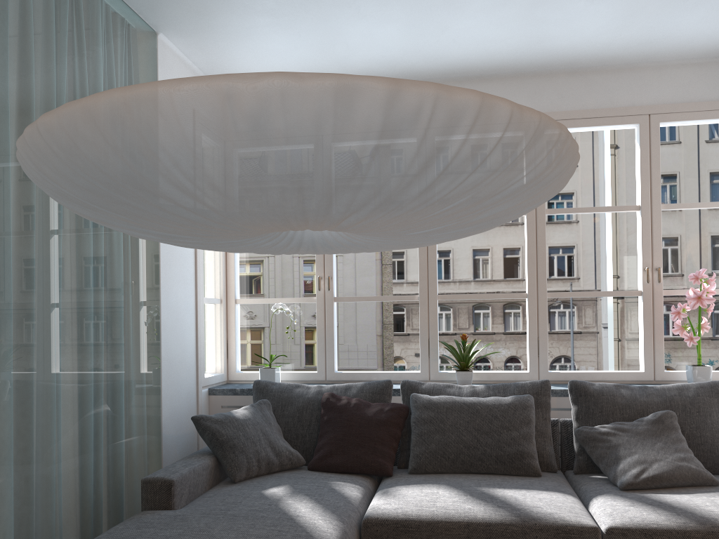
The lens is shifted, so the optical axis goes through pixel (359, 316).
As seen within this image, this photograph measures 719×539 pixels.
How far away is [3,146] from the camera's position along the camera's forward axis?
219 cm

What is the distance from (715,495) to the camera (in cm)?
269

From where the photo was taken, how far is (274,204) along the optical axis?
1.31 metres

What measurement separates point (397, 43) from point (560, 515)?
2621 millimetres

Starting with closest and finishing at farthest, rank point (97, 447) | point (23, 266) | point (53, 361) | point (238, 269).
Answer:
point (23, 266)
point (53, 361)
point (97, 447)
point (238, 269)

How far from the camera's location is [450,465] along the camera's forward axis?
10.3 feet

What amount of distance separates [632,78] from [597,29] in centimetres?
64

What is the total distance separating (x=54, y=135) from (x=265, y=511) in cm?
177

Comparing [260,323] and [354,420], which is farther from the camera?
[260,323]

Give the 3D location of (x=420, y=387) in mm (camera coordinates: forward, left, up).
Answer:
(3479, -344, -397)

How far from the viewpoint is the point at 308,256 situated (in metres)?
62.8

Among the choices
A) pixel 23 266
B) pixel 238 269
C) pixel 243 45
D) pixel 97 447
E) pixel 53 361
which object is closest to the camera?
pixel 23 266

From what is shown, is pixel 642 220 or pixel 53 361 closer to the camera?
pixel 53 361

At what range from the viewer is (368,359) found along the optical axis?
60.5m

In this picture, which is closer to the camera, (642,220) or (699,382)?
(699,382)

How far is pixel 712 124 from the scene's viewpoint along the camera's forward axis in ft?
155

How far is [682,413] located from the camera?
3.16 metres

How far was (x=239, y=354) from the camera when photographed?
1612 inches

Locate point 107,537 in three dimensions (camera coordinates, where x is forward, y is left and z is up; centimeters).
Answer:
(230, 93, -82)

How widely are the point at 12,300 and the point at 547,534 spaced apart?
7.21 ft

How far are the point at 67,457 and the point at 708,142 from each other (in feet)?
179

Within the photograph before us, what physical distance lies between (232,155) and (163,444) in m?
2.53

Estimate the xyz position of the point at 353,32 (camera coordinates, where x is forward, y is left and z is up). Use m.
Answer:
(3.37, 0.03, 1.54)
